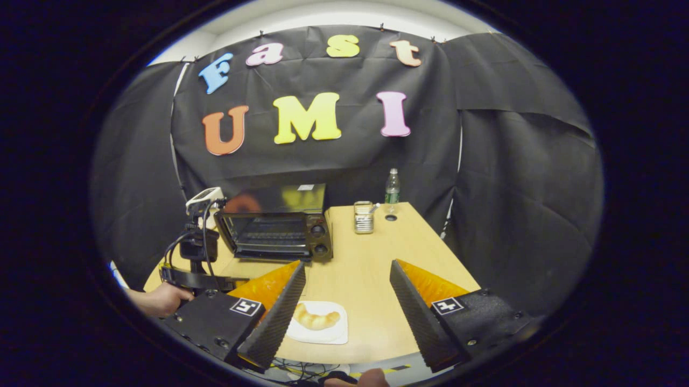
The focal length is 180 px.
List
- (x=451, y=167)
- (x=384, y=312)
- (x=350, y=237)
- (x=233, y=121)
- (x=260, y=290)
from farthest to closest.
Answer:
(x=451, y=167)
(x=233, y=121)
(x=350, y=237)
(x=384, y=312)
(x=260, y=290)

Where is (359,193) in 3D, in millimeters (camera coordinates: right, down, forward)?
(86, -28, 968)

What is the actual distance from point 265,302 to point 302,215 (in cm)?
34.7

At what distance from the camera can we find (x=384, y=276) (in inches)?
16.38

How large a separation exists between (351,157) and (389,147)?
0.223 meters

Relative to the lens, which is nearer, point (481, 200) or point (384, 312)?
point (384, 312)

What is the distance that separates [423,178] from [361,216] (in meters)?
0.565

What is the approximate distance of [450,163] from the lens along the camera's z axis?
928mm

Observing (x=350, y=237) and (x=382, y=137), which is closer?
(x=350, y=237)

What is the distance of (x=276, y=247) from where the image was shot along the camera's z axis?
0.473 metres

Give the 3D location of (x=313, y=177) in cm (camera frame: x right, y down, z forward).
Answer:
(-16.9, -12.4, 92.3)

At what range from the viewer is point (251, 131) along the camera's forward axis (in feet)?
2.586

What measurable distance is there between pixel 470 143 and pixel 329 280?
107.0 centimetres

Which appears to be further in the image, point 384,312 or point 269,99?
point 269,99

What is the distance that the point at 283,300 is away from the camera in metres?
0.084

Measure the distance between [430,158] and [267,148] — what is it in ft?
3.106

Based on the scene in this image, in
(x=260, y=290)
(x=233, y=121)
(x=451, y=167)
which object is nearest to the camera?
(x=260, y=290)

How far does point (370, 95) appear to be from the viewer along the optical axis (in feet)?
2.562

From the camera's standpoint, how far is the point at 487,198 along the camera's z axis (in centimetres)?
69.6

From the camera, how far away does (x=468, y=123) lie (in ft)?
2.432

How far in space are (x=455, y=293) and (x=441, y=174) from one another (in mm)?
1066

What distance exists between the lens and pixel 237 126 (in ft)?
2.469

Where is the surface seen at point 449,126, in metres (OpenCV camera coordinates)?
(0.659, -0.509, 0.838)
